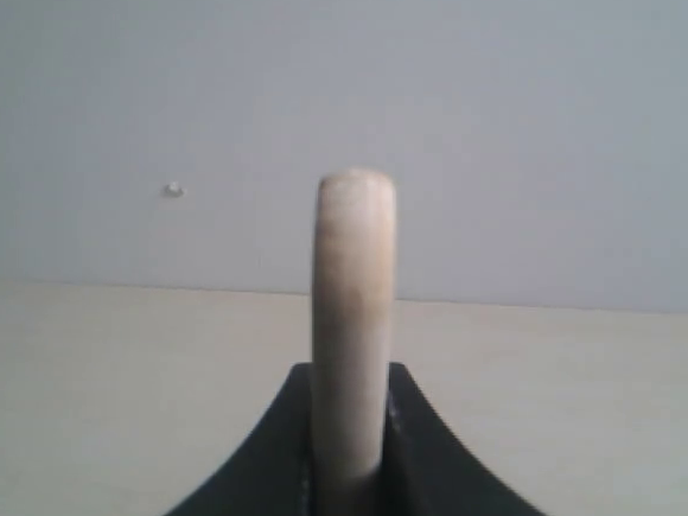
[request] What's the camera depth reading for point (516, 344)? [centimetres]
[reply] The camera sees point (516, 344) at a depth of 52.1 cm.
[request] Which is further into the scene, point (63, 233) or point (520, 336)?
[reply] Between point (63, 233) and point (520, 336), the greater distance from the camera belongs to point (63, 233).
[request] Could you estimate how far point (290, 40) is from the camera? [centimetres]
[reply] The distance between the lens and point (290, 40) is 50.4 cm.
